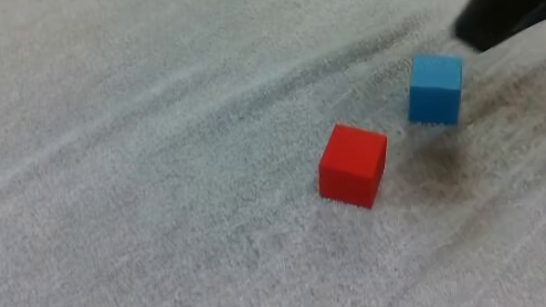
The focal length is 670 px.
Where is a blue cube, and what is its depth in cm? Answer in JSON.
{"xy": [437, 88], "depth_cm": 50.6}
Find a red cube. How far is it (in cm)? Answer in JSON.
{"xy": [354, 165], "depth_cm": 45.3}
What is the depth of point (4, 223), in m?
0.463
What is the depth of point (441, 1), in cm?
63.8
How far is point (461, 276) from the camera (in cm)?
42.1
